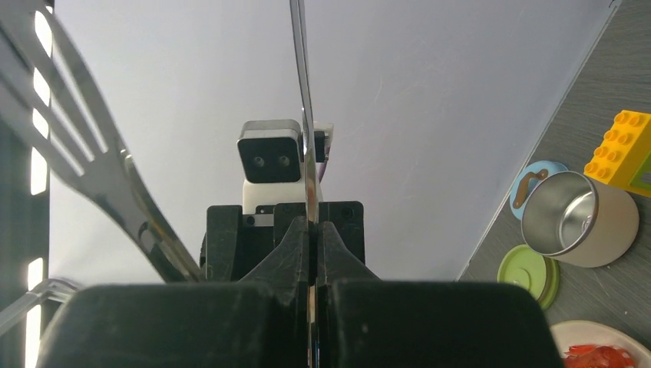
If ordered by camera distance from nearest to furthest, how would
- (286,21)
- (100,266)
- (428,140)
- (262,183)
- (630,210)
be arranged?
(262,183)
(630,210)
(286,21)
(428,140)
(100,266)

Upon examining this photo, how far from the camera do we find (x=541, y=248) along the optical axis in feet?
1.448

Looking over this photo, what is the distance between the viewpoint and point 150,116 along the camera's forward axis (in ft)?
2.211

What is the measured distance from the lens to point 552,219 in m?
0.479

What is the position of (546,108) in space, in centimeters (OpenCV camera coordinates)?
(44.7, -15.8, 65.4)

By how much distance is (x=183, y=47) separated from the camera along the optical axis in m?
0.624

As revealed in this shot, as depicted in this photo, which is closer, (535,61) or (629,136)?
(629,136)

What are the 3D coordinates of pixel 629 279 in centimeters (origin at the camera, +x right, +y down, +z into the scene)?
(35.0, 10.4, 37.4)

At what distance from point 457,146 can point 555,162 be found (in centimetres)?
19.2

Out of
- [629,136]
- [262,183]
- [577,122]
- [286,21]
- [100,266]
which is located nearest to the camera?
[262,183]

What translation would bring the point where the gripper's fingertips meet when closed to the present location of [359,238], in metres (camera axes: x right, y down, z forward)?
(0.027, 0.013, 0.056)

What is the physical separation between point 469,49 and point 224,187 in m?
0.566

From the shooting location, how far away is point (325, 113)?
668 mm

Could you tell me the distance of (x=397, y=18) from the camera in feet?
1.972

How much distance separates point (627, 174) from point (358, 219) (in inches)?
9.94

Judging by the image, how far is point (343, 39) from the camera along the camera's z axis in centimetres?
61.7

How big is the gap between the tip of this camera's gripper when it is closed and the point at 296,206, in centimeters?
7.4

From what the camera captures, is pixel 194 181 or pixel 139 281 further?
pixel 139 281

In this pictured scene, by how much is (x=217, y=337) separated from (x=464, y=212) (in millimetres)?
784

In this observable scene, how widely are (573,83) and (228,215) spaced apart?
62.1 centimetres

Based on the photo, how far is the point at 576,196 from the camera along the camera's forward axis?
46.2 cm

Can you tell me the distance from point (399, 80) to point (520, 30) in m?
0.231

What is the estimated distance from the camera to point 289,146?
22.3 cm

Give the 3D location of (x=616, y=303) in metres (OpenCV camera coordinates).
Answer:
(0.340, 0.133, 0.379)

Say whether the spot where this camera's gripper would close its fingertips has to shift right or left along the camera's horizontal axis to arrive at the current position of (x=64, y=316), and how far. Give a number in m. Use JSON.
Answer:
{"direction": "left", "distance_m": 0.022}

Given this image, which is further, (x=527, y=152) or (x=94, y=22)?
(x=527, y=152)

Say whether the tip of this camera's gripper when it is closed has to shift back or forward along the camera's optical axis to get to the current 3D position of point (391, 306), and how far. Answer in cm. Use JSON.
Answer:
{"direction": "back", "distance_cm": 11.7}
